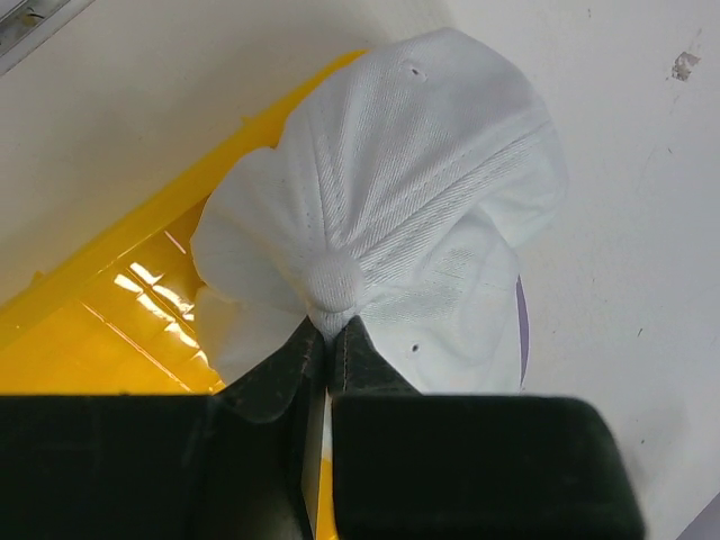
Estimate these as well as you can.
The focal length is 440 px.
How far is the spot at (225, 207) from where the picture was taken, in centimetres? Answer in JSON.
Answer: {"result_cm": 15.0}
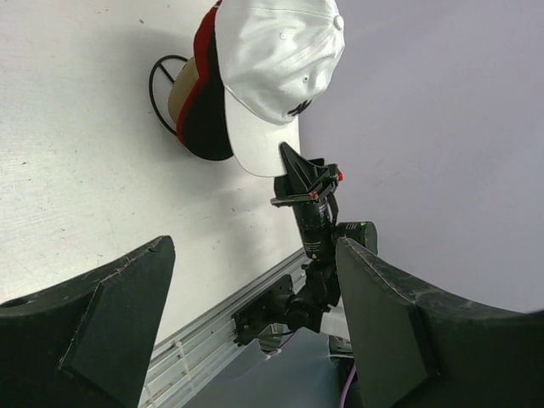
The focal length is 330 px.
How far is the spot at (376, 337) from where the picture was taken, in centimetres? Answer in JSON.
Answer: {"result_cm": 9.4}
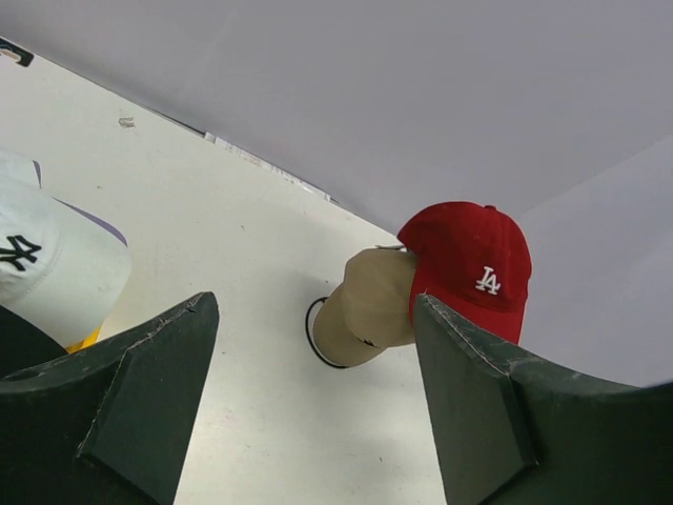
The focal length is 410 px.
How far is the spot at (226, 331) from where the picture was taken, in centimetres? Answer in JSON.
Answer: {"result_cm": 65.9}
